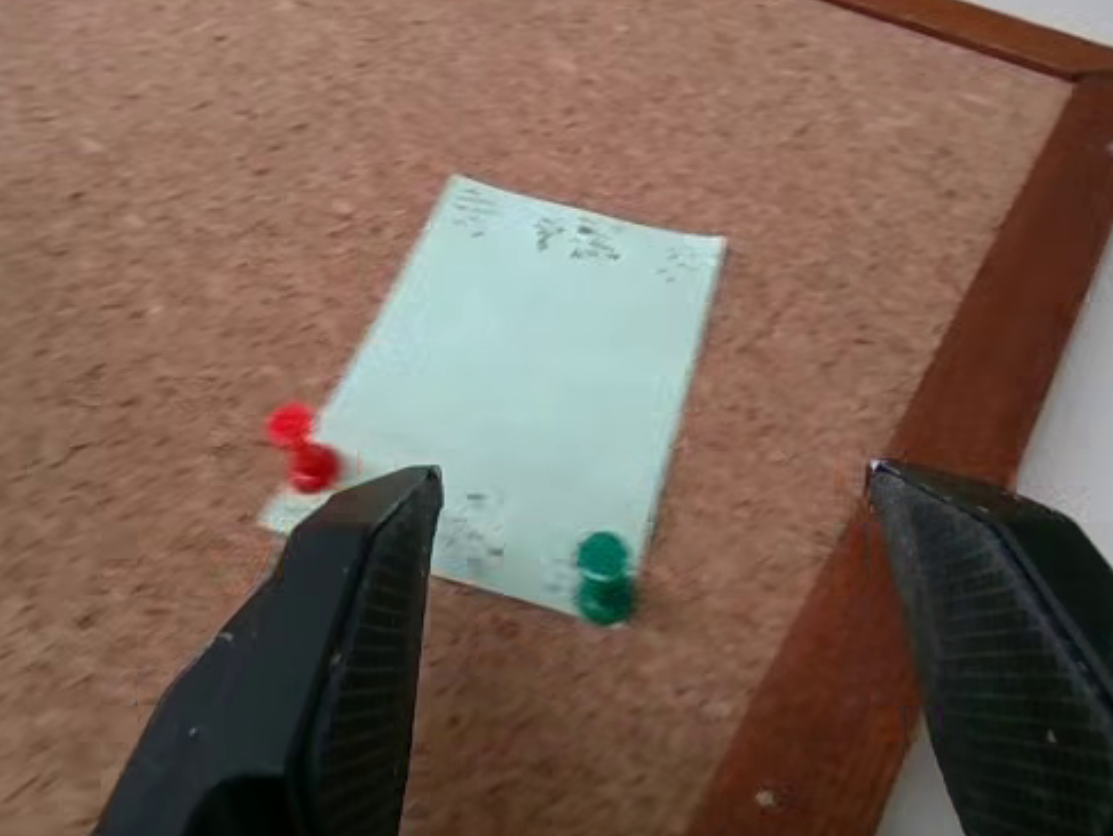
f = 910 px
To have a horizontal scan of the image reach the green note only after the red pushpin near 303,452, should it begin at the left or right edge?
left
Which way should the wrist shift in the image, right or left, to go from hovering above the green note to hovering above the red pushpin near 303,452?
left
